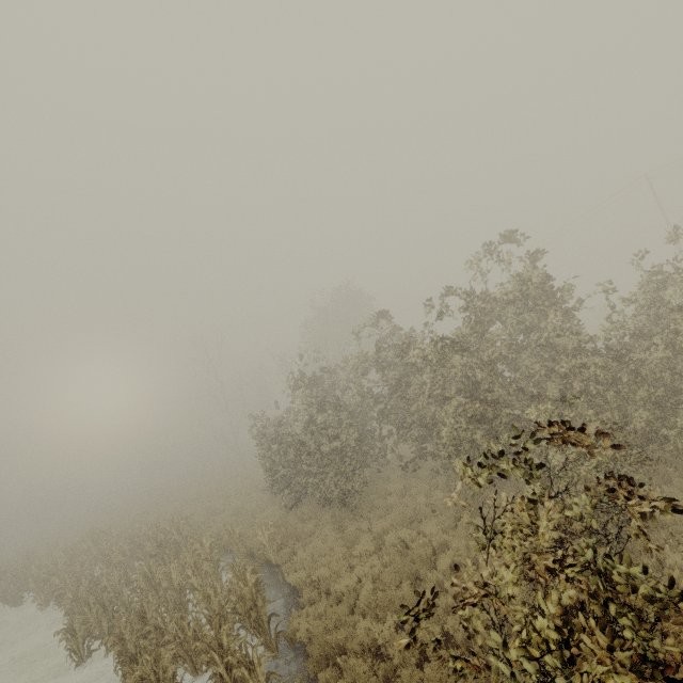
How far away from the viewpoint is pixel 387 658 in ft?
22.2

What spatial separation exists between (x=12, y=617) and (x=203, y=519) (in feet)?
34.7

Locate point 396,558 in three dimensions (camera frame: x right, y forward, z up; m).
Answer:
(1.43, 8.88, -5.65)

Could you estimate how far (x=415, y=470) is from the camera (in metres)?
13.8

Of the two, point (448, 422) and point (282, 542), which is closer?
point (448, 422)

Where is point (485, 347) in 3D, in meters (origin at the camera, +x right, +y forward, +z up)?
(4.20, 9.98, -0.17)

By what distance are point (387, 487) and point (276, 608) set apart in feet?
18.6

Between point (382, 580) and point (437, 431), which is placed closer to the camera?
point (382, 580)

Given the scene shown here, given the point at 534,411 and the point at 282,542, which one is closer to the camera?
the point at 534,411

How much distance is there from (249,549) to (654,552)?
13.0 meters

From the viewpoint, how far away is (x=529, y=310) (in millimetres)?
10047

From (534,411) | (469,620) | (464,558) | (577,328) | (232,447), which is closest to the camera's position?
(469,620)

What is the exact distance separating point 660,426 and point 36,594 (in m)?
27.0

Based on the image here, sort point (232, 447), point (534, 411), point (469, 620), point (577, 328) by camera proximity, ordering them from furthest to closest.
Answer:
point (232, 447)
point (577, 328)
point (534, 411)
point (469, 620)

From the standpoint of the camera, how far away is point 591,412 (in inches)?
252

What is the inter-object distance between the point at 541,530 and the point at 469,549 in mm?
8372

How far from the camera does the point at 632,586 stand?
2189mm

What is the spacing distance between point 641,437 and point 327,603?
915 centimetres

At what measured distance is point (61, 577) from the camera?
15.2 meters

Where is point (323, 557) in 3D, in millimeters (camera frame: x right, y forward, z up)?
(-557, 10797, -6832)

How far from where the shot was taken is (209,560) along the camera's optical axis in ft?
39.5
